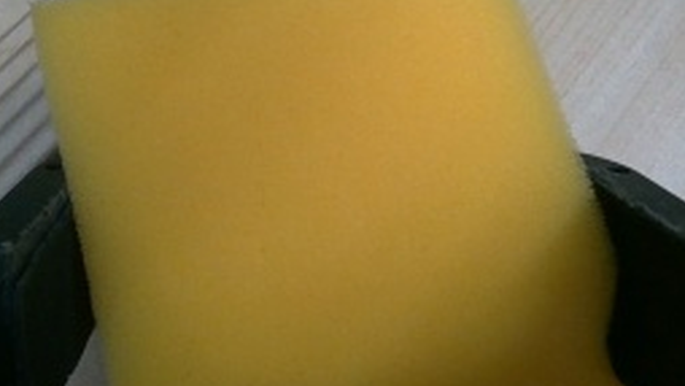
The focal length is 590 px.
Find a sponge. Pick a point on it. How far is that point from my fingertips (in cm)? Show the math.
Where the fingertips would meet: at (325, 182), depth ≈ 11.4 cm
Sponge: at (324, 211), depth ≈ 7.7 cm
Ahead = object depth − fingertip depth = 7.7 − 11.4 = -3.7 cm
Right of the fingertips ≈ -0.3 cm
Down from the fingertips ≈ 0.1 cm
Total distance = √(ahead² + right² + down²) = √((-3.7)² + (-0.3)² + 0.1²) = 3.7 cm
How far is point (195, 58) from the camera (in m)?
0.080
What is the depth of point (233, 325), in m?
0.074
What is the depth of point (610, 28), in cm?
12.7
